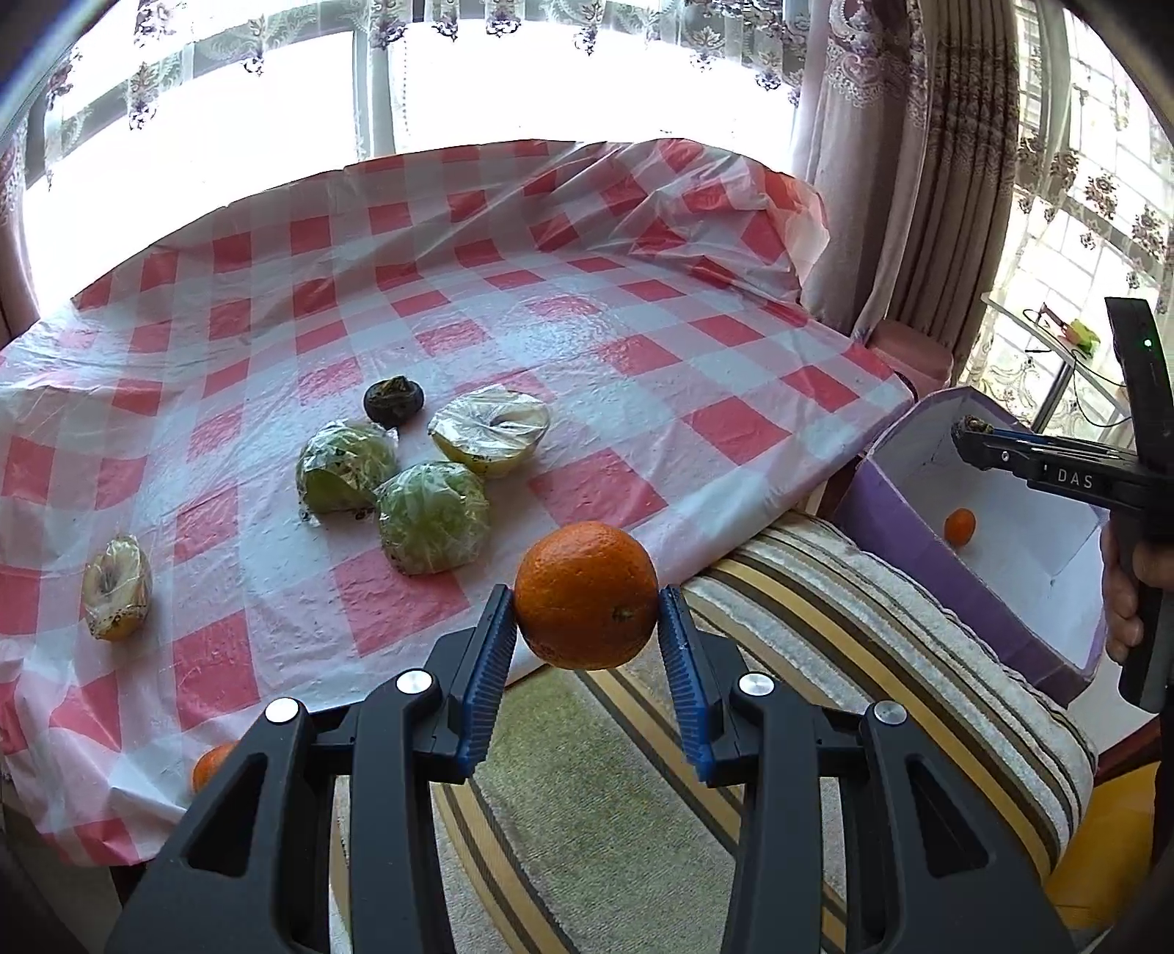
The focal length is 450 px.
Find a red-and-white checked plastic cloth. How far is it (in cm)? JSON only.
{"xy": [625, 286], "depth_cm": 47.5}
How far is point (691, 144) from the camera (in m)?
0.443
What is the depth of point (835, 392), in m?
0.334
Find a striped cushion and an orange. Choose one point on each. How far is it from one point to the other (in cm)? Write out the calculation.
Striped cushion: at (585, 839), depth ≈ 10.4 cm
Orange: at (585, 591), depth ≈ 10.7 cm
Difference in the image plane ≈ 7.9 cm
Depth difference = 10.7 - 10.4 = 0.3 cm
Total distance = √(difference in the image plane² + depth difference²) = √(7.9² + 0.3²) = 7.9 cm
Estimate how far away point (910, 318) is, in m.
1.297
